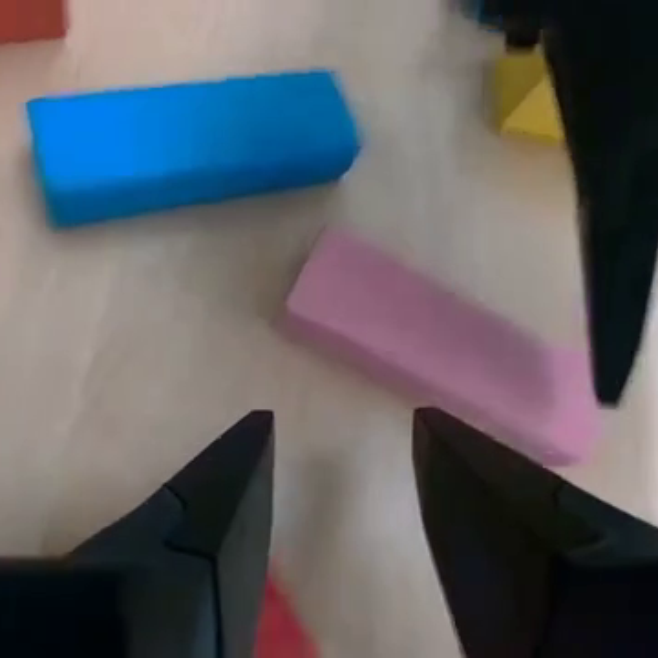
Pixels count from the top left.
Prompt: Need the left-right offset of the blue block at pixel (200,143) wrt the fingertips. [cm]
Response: 3.0 to the left

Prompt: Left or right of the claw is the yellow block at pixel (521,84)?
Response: right

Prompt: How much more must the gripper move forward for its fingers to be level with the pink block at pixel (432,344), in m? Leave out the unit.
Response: 0.030

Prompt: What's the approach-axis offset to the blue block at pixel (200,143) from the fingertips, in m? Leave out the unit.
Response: 0.044

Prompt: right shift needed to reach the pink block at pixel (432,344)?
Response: Yes.

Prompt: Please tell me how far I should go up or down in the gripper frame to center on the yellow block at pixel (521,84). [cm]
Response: 6.2 up

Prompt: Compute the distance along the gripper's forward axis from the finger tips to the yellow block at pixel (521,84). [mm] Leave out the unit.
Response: 87

